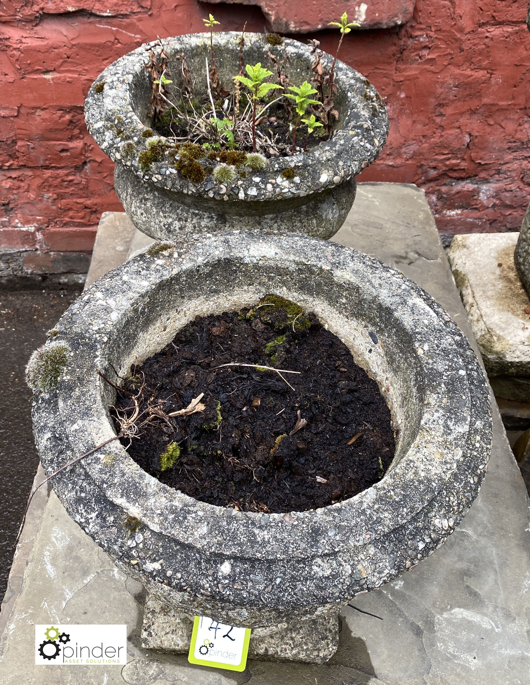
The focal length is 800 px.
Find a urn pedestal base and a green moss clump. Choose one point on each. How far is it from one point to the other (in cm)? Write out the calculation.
Urn pedestal base: at (261, 640), depth ~ 90.4 cm
Green moss clump: at (46, 366), depth ~ 82.9 cm
Difference in the image plane ~ 38.1 cm
Depth difference = 90.4 - 82.9 = 7.5 cm
Total distance = sqrt(difference in the image plane**2 + depth difference**2) = sqrt(38.1**2 + 7.5**2) = 38.8 cm
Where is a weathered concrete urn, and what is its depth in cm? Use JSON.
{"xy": [269, 542], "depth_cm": 73.6}
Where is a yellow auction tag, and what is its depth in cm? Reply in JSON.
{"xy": [218, 644], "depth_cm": 87.9}
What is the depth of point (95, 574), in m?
0.970
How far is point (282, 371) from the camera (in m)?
0.936
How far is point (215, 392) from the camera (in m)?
0.906
